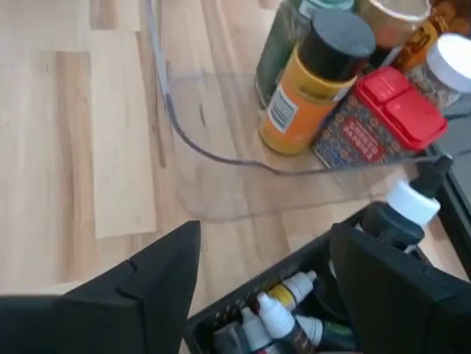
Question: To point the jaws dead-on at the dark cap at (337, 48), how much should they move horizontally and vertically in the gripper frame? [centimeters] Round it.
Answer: Right: 5 cm / up: 6 cm.

